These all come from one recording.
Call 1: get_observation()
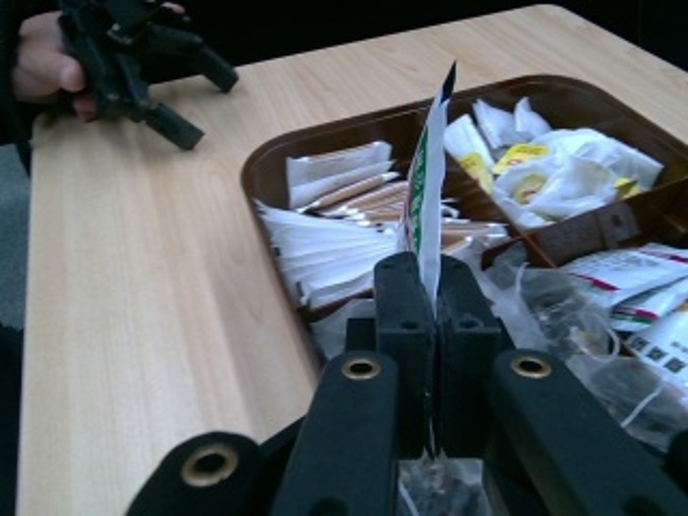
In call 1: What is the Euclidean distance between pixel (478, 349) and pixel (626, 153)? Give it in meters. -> 0.279 m
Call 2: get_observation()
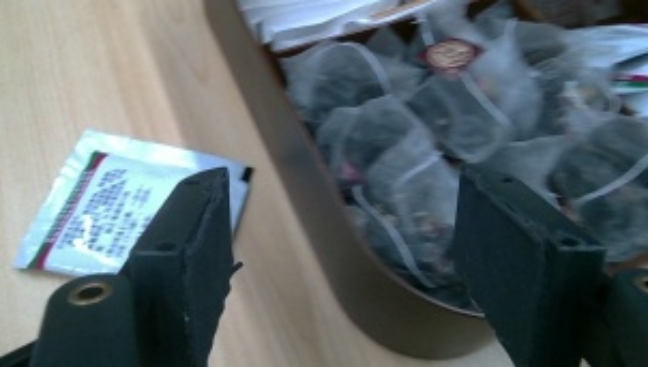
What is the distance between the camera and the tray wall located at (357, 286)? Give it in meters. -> 0.157 m
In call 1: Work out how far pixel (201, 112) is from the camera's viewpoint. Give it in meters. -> 0.434 m
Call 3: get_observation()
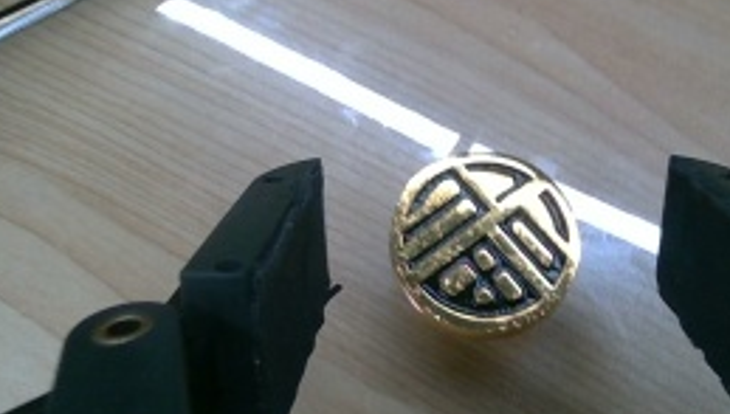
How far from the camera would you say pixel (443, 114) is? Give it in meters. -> 0.147 m
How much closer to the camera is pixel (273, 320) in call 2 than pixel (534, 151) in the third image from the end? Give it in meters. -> 0.109 m
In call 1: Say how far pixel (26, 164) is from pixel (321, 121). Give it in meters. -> 0.250 m
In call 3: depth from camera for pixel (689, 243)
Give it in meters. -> 0.086 m
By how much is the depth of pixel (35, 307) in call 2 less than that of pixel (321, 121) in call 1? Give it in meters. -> 0.236 m
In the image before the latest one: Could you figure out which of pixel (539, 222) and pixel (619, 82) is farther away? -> pixel (619, 82)
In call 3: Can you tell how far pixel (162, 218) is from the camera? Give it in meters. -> 0.144 m
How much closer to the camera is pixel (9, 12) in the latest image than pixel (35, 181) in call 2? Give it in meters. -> 0.035 m
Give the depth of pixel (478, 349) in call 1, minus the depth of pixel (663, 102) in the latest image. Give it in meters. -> -0.066 m
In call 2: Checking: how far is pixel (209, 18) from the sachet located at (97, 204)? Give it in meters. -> 0.120 m
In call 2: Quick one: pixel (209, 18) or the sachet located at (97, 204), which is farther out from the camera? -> pixel (209, 18)
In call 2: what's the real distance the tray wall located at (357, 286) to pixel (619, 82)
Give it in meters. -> 0.148 m
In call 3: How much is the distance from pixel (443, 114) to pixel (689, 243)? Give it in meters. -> 0.073 m
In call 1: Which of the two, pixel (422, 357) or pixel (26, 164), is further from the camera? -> pixel (26, 164)
